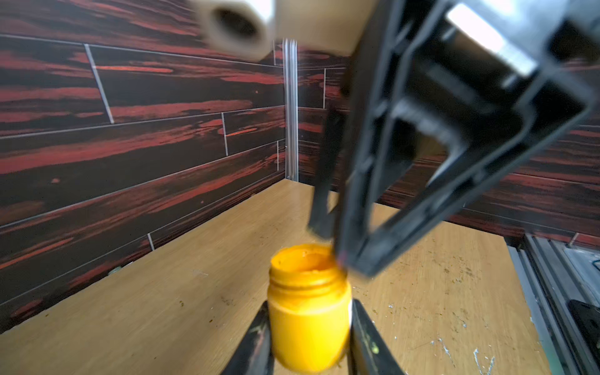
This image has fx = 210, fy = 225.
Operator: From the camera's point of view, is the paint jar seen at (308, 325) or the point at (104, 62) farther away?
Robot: It's the point at (104, 62).
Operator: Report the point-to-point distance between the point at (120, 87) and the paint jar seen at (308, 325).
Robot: Approximately 47.9 centimeters.
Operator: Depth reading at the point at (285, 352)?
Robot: Close to 7.1 centimeters.
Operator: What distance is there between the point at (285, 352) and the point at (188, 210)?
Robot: The distance is about 54.0 centimeters.
